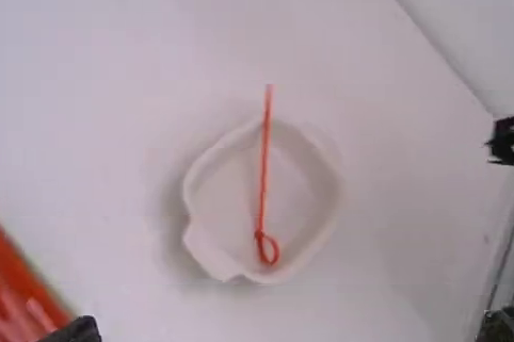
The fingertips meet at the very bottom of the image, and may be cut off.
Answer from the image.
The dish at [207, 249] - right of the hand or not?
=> no
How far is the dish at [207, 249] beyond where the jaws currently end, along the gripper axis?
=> around 0.232 meters
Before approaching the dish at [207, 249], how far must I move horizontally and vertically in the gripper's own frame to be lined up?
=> left: 0.071 meters, down: 0.137 meters
